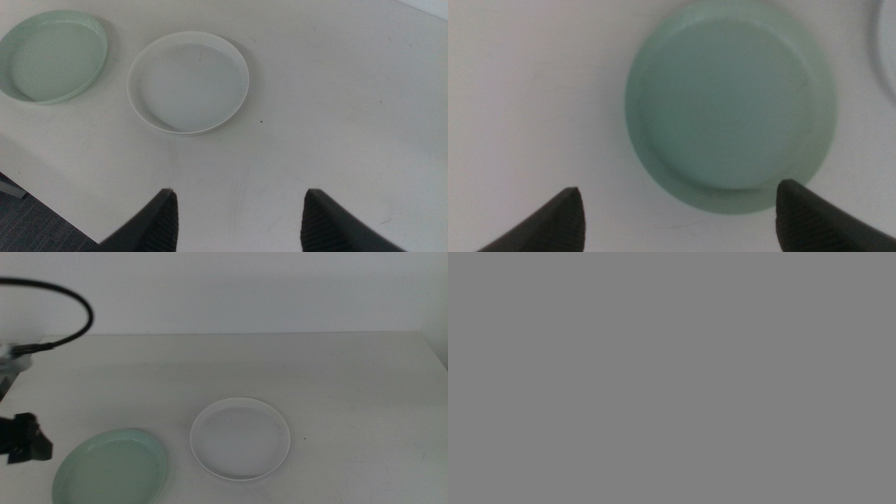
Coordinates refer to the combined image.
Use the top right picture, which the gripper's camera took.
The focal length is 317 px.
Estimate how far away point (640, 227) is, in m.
0.270
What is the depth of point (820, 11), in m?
0.292
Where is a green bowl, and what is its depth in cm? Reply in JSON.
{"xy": [729, 105], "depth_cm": 27.8}
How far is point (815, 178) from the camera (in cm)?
29.1
